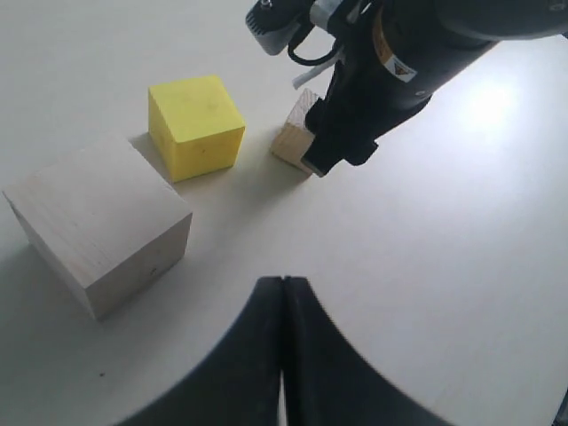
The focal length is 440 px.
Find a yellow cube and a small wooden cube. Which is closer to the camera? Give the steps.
Yellow cube: at (196, 120), depth ≈ 34.8 cm
Small wooden cube: at (99, 213), depth ≈ 26.9 cm
Depths: 26.9 < 34.8
Closer to the camera: small wooden cube
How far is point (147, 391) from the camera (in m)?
0.30
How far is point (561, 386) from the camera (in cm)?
38.1
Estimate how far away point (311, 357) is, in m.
0.08
